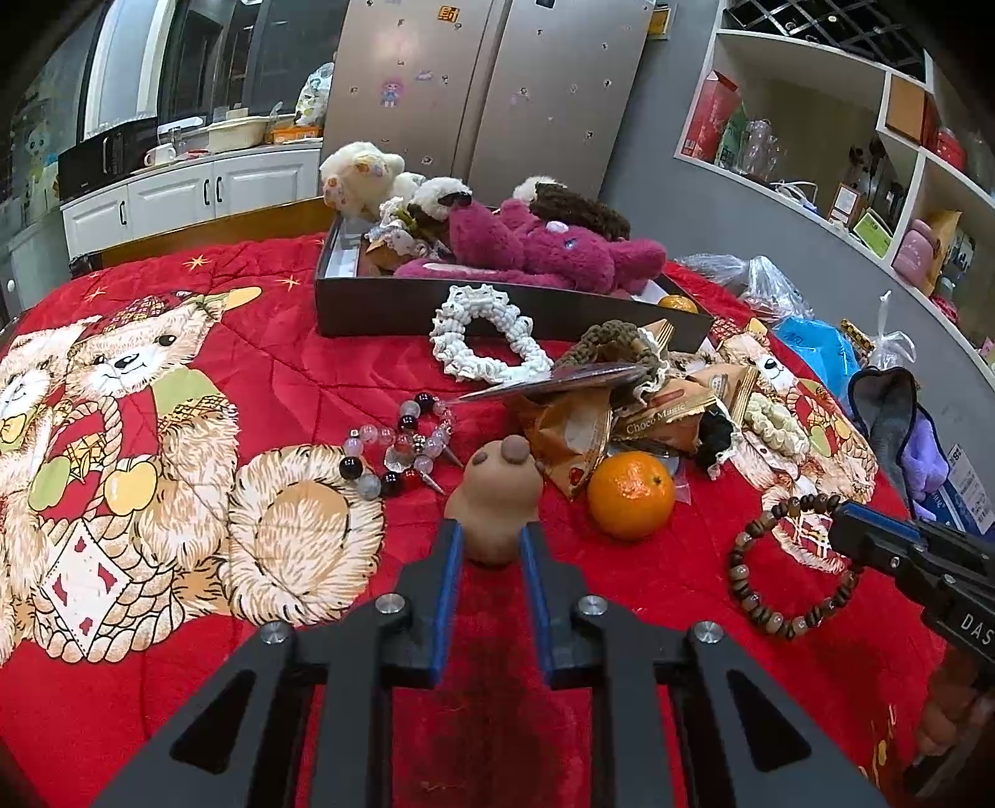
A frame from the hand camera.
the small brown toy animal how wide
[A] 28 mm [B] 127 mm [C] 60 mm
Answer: [A]
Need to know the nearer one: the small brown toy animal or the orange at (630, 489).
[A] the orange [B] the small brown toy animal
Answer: [B]
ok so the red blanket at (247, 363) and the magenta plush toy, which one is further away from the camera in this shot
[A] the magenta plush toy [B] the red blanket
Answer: [A]
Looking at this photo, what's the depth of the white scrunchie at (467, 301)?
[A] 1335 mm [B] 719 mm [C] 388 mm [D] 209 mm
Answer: [D]
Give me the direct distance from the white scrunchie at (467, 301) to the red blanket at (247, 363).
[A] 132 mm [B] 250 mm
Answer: [A]
